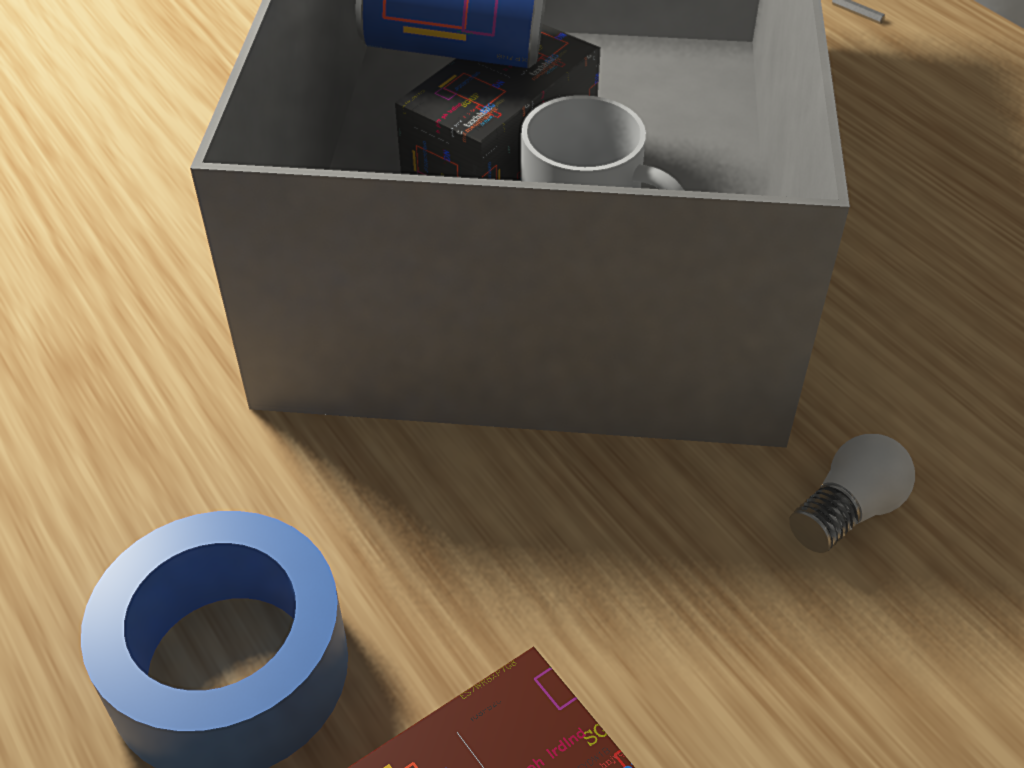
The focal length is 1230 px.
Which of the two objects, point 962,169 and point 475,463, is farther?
point 962,169

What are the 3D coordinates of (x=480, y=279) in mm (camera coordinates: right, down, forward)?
(-15, -51, 601)

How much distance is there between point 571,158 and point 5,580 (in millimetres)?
413

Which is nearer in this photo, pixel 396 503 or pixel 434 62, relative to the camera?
pixel 396 503

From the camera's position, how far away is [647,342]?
62.3cm

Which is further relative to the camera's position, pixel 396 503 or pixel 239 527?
pixel 396 503

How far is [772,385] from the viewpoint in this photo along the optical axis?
0.638m

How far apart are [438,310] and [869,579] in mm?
255

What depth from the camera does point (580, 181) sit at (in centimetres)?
70.7

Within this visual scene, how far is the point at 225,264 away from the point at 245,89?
0.307 feet

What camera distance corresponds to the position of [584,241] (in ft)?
1.892

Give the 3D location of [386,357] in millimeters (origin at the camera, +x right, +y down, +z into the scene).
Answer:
(-66, -14, 650)

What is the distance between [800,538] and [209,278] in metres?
0.391

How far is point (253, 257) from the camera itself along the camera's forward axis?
1.983ft

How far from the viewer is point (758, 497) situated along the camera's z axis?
2.135ft

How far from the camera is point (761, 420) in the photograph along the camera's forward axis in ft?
2.161

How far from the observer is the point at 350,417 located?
68.8 centimetres
